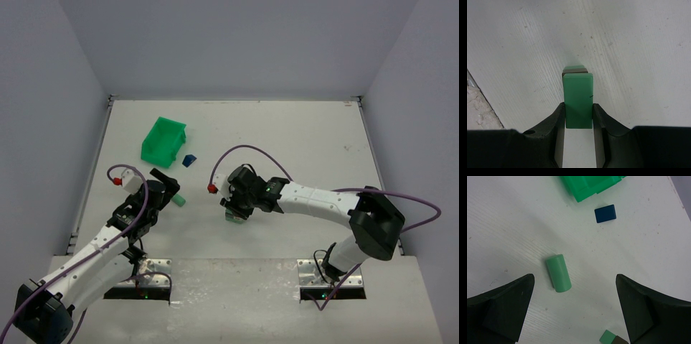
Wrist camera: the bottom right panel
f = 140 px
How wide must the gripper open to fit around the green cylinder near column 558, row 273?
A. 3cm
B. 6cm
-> A. 3cm
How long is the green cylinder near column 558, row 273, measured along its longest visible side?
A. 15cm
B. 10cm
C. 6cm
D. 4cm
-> C. 6cm
